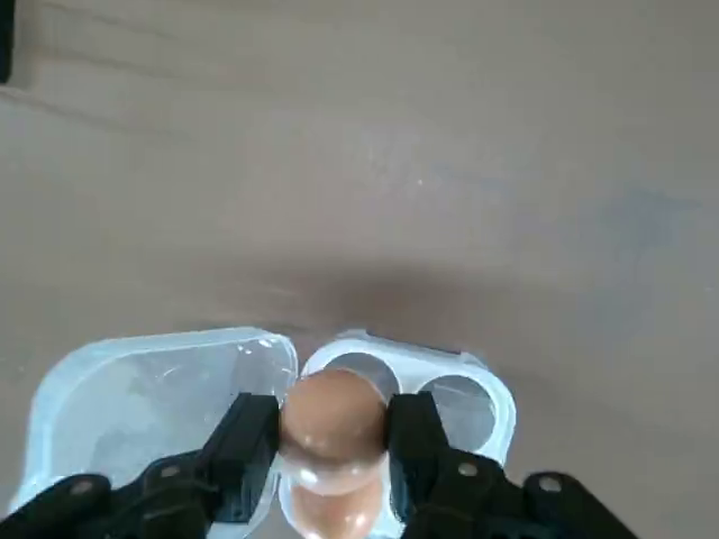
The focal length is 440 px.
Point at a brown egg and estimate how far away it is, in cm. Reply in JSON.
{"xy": [333, 410], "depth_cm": 12.8}
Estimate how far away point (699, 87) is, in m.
0.214
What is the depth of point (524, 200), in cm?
22.6
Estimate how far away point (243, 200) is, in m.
0.237
